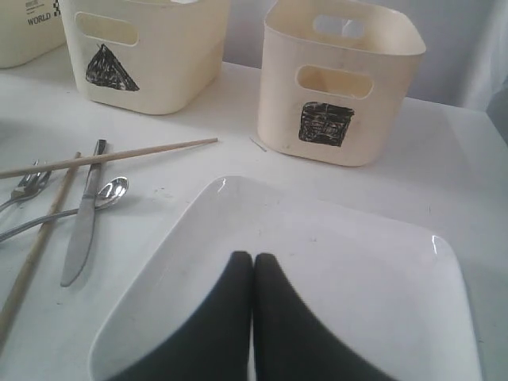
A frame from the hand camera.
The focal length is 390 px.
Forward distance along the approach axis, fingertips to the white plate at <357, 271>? 18.8 cm or so.
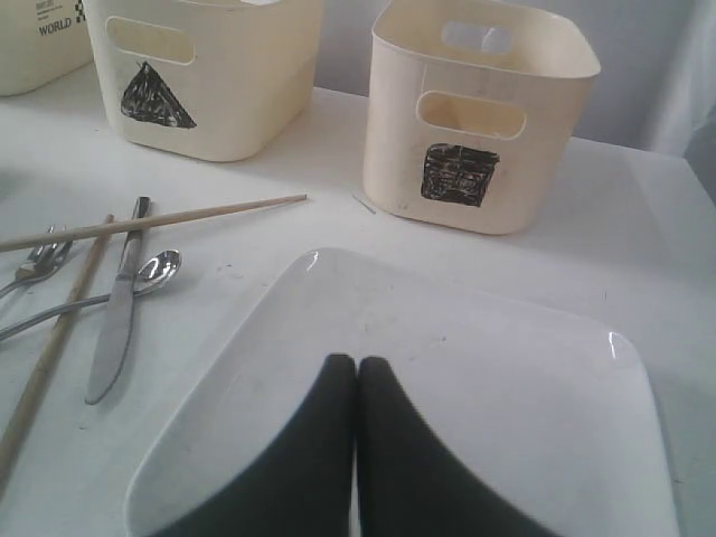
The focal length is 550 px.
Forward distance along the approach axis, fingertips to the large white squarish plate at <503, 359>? 20.7 cm or so.
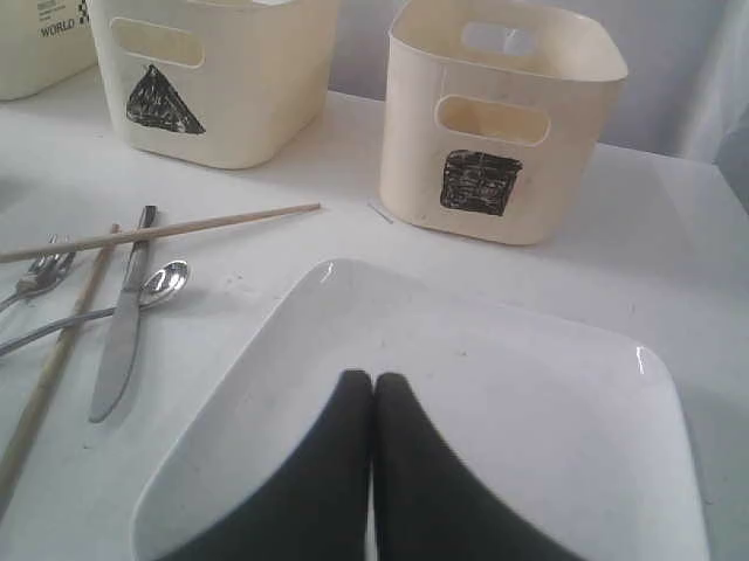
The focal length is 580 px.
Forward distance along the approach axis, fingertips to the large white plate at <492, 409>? 17.9 cm or so.
